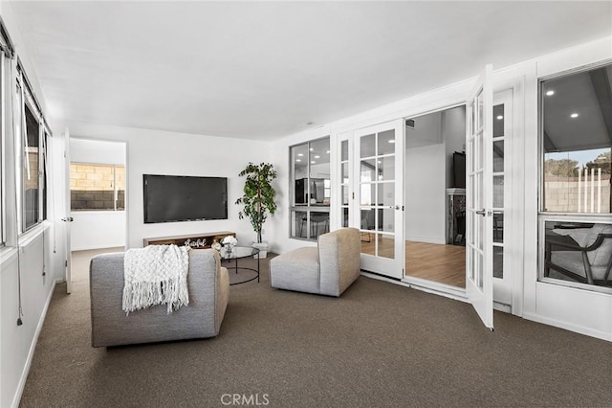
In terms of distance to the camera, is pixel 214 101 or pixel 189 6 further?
pixel 214 101

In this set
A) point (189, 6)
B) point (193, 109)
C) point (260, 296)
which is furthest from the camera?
point (193, 109)

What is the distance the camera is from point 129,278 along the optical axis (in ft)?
7.02

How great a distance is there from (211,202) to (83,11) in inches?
158

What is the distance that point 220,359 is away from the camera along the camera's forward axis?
2.10m

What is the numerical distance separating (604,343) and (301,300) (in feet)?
8.09

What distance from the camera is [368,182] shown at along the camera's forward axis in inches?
169

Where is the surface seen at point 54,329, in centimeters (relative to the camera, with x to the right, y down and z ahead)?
(-211, 105, 262)

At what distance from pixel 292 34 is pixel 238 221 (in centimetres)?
432

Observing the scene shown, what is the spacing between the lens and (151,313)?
224 cm

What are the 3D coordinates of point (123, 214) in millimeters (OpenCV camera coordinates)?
(-4207, 232, 7230)

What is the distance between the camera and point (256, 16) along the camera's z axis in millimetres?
2082

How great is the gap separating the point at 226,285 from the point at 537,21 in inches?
122

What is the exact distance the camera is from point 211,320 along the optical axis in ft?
7.64

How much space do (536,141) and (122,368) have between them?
3600 millimetres

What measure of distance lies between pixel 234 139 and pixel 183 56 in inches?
136

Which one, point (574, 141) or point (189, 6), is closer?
point (189, 6)

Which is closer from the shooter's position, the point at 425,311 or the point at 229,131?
the point at 425,311

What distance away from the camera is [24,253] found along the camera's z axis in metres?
2.12

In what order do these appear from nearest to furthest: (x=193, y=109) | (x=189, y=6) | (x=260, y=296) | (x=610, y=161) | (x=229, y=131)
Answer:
(x=189, y=6), (x=610, y=161), (x=260, y=296), (x=193, y=109), (x=229, y=131)

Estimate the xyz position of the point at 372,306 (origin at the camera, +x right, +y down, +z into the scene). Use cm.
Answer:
(67, 102, 313)

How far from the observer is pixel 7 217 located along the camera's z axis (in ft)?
5.90

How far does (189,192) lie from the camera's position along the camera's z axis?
5590 millimetres
